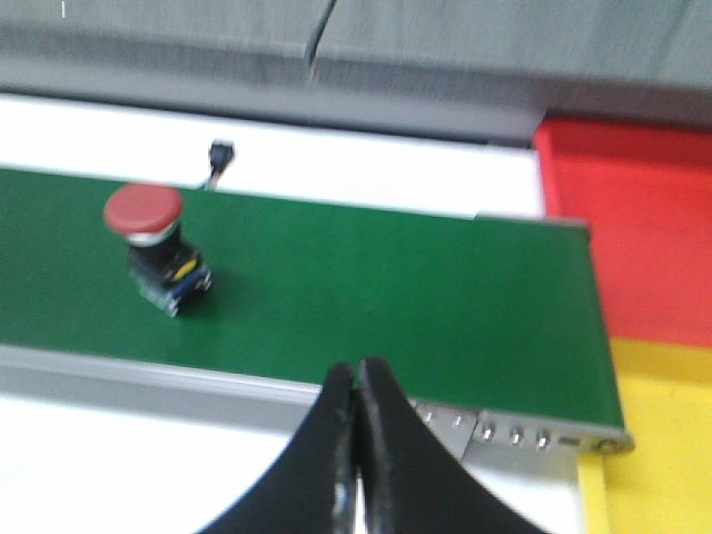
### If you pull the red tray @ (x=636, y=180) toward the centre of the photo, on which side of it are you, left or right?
Left

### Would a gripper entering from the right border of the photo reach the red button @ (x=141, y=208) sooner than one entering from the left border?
No

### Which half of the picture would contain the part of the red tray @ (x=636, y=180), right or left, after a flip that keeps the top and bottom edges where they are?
Left

